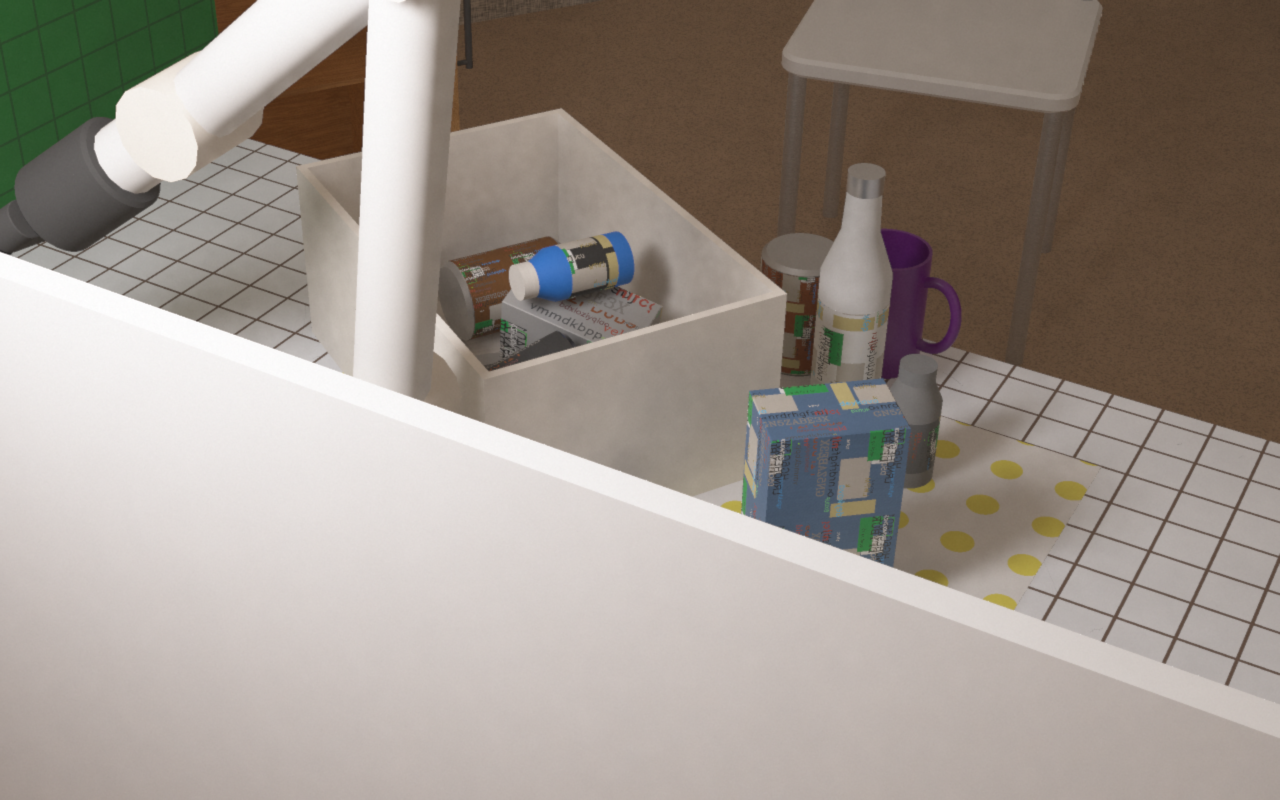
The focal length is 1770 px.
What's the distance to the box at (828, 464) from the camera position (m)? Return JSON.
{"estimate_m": 1.25}

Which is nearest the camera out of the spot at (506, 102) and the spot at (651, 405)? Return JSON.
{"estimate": "spot at (651, 405)"}

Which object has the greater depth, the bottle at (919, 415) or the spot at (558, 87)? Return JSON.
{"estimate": "spot at (558, 87)"}

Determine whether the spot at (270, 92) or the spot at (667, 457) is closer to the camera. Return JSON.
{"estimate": "spot at (270, 92)"}

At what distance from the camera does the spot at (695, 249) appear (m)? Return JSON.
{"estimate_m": 1.48}

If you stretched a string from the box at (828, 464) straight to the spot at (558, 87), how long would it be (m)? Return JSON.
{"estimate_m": 2.49}

